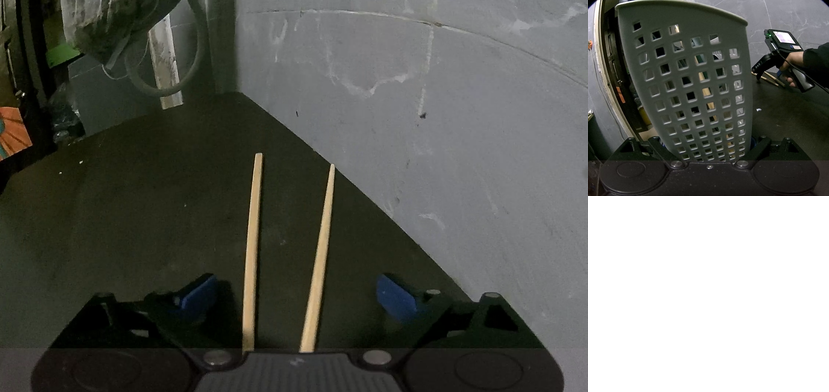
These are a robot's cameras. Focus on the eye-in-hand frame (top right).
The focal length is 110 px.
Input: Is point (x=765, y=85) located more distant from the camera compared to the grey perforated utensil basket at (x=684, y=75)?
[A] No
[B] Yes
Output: B
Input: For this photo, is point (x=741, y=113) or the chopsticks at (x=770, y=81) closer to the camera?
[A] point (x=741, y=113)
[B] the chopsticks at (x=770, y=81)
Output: A
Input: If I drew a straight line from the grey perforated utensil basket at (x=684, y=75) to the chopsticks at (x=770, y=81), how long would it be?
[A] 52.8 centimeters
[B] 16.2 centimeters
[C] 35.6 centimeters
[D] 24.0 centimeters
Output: C
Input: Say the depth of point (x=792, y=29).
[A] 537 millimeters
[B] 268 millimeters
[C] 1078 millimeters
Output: B
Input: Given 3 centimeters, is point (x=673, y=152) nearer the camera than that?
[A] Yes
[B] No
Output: B
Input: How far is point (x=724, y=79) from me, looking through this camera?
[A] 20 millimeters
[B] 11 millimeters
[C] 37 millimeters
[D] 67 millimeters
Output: D
